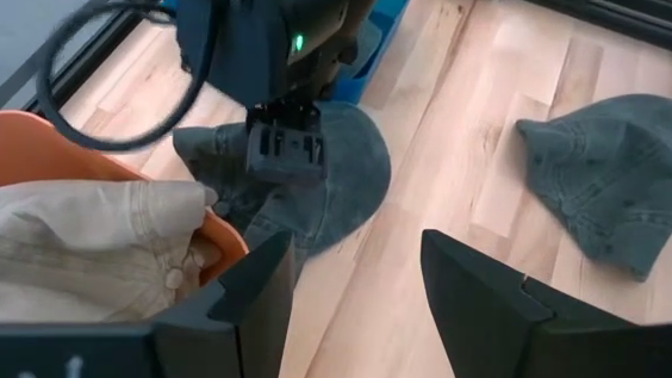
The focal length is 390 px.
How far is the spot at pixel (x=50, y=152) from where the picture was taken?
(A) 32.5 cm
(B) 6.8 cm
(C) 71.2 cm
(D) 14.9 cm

(A)

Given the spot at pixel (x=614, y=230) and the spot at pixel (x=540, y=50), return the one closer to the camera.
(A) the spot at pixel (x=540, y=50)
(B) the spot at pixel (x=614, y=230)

(B)

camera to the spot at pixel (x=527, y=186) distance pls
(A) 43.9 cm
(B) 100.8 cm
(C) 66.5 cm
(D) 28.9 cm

(A)

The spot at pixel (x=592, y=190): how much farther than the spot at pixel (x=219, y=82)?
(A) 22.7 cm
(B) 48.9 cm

(A)

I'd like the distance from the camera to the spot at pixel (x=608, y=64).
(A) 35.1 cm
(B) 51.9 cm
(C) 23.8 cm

(B)

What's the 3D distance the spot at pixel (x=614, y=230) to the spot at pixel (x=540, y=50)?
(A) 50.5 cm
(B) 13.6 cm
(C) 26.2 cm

(C)

